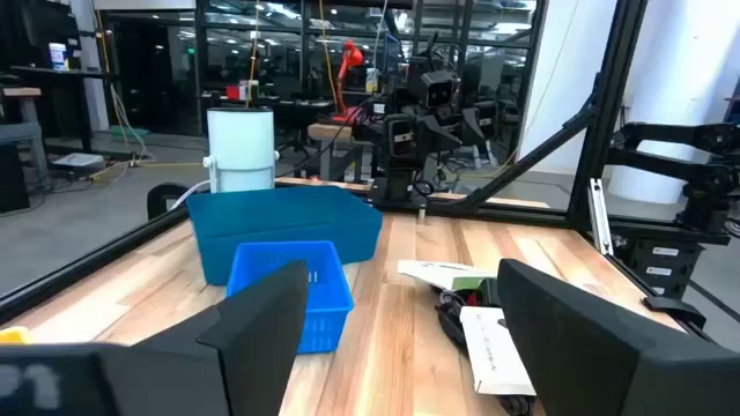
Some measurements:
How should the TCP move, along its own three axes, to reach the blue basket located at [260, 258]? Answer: left 14.6 cm, then down 15.2 cm, then forward 30.8 cm
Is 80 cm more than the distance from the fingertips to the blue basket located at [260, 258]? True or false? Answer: true
